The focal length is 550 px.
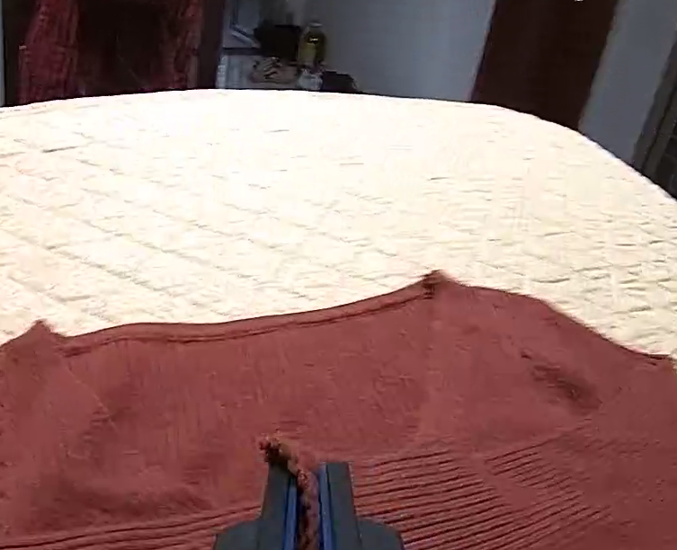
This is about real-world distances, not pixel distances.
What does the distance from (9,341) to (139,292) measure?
7.2 cm

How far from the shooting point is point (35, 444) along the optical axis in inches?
6.31

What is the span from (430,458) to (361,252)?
15.1cm

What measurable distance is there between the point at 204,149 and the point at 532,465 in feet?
1.000

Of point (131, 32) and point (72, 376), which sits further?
point (131, 32)

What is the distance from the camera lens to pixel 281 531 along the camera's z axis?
3.49 inches

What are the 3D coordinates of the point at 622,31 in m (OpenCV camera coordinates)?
(1.541, -1.347, 2.523)

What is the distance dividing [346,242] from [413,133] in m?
0.205

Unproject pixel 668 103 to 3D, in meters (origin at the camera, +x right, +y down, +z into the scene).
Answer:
(1.762, -0.953, 2.495)

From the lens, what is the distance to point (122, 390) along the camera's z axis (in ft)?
0.631

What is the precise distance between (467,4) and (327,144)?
2.180 metres

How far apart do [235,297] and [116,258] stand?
2.69 inches

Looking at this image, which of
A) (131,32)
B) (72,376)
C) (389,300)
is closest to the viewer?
(72,376)

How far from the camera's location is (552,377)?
0.242m

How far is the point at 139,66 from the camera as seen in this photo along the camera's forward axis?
83.9 cm

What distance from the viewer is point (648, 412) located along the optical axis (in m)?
0.234

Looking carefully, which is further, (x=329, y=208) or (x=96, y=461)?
(x=329, y=208)

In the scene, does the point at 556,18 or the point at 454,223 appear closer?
the point at 454,223

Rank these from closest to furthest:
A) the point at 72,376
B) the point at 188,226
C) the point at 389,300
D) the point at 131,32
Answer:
the point at 72,376 → the point at 389,300 → the point at 188,226 → the point at 131,32

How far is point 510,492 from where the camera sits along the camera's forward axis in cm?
18.1

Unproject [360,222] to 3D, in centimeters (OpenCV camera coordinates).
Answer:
(1.4, -3.2, 34.0)

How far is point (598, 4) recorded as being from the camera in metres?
2.495

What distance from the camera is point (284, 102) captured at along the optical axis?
49.3 centimetres
